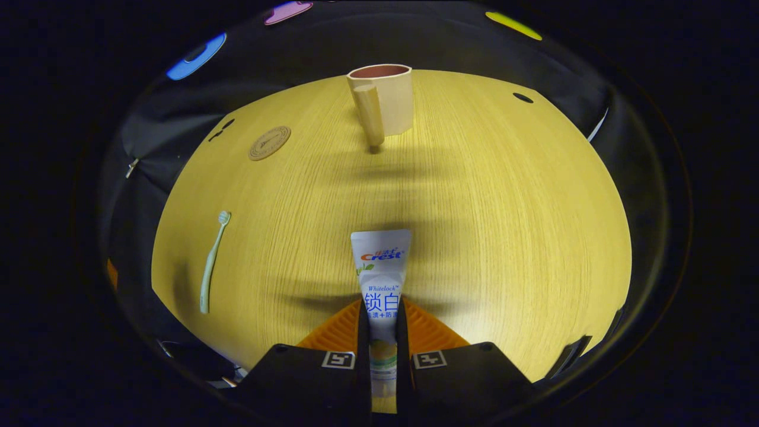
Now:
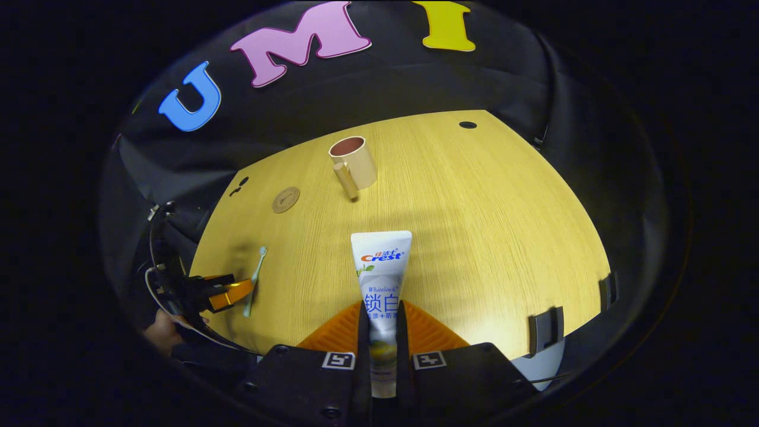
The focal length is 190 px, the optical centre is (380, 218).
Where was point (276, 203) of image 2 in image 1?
[256, 146]
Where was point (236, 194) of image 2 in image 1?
[215, 139]
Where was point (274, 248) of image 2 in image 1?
[240, 211]
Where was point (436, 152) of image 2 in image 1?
[492, 113]
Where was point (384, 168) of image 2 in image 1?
[423, 115]
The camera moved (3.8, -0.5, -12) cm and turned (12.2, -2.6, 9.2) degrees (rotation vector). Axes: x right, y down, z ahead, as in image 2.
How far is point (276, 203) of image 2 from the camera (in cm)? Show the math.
Match in image 1: (256, 146)
Lens distortion: too large to triangulate
Depth: about 38.3 cm
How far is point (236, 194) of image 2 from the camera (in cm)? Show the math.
Match in image 1: (215, 139)
Lens distortion: too large to triangulate
Depth: about 48.8 cm
